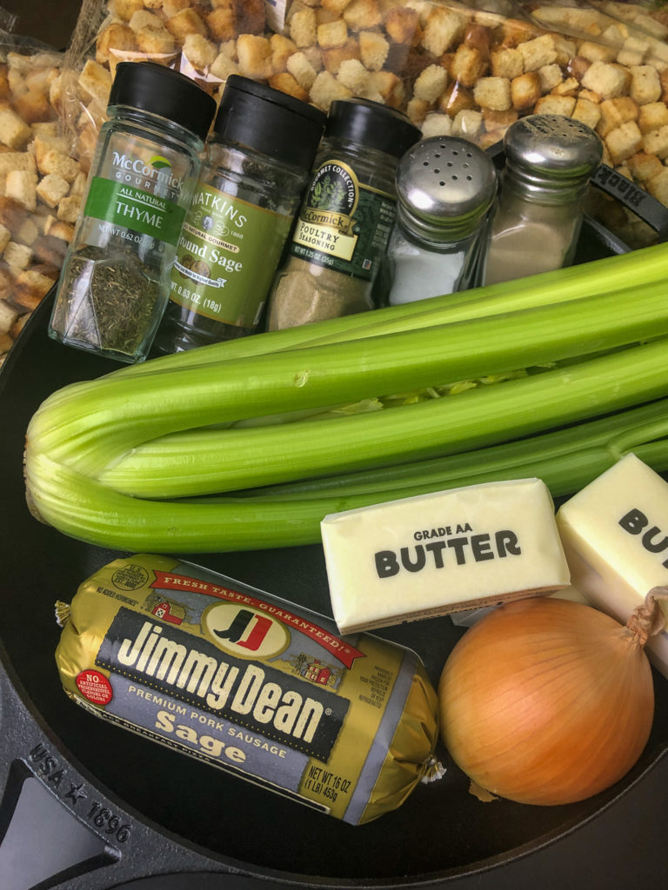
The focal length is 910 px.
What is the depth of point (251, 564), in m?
0.384
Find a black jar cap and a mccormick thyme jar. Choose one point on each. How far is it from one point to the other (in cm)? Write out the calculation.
Black jar cap: pixel (269, 121), depth ≈ 34.7 cm
Mccormick thyme jar: pixel (132, 212), depth ≈ 35.1 cm
Offset across the image ≈ 6.3 cm
Depth offset = 35.1 − 34.7 = 0.4 cm
Total distance = √(offset across the image² + depth offset²) = √(6.3² + 0.4²) = 6.3 cm
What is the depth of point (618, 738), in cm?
31.4
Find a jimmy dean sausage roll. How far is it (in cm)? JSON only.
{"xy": [249, 685], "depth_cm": 31.9}
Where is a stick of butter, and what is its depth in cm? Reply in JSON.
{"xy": [442, 554], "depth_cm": 31.5}
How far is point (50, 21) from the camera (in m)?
0.443
